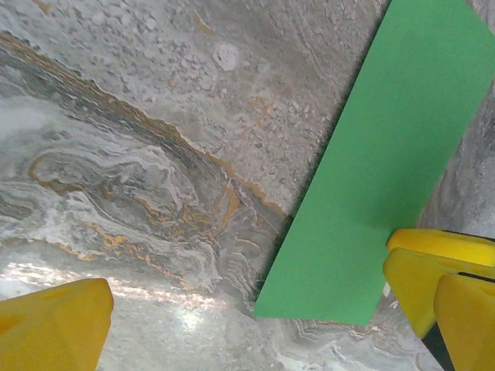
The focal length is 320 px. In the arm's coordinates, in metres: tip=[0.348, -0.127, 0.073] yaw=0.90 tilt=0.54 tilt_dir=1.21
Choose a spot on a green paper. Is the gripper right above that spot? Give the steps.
Green paper: at (386, 158)
Where the gripper would land: (206, 221)
Error right in the image ≈ 0.106 m
Error up in the image ≈ 0.016 m
Image right, in the arm's axes = (cos(yaw), sin(yaw)) = (cos(0.90), sin(0.90)) = (0.622, 0.783)
Image up, in the arm's axes = (-sin(yaw), cos(yaw)) = (-0.783, 0.622)
Move = error right * image right + error up * image up = 0.106 * (0.622, 0.783) + 0.016 * (-0.783, 0.622) = (0.053, 0.093) m
Goal = tip + move = (0.348, -0.127) + (0.053, 0.093) = (0.401, -0.034) m
Distance to move = sqrt(0.053^2 + 0.093^2) = 0.107 m
Lined up (within 0.02 m)? 0.107 >= 0.02, so no
